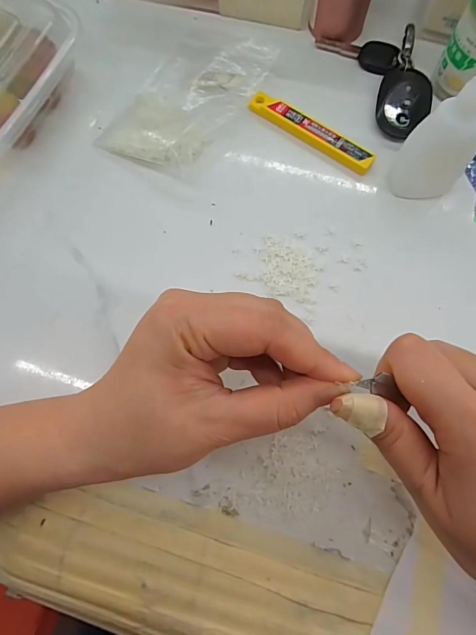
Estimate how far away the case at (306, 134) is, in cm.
28.2
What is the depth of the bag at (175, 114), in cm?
28.3
